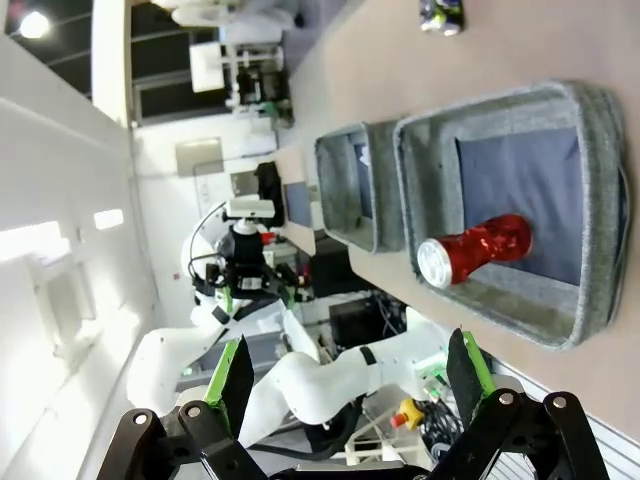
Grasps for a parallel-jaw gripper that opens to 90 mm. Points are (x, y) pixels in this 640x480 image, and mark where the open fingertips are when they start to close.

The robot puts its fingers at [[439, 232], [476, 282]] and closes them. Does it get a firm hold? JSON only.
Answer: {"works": true}

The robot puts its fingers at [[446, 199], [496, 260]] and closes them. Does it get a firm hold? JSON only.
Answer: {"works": false, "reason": "misses"}

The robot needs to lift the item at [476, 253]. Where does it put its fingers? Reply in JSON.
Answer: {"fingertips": [[451, 224], [464, 292]]}

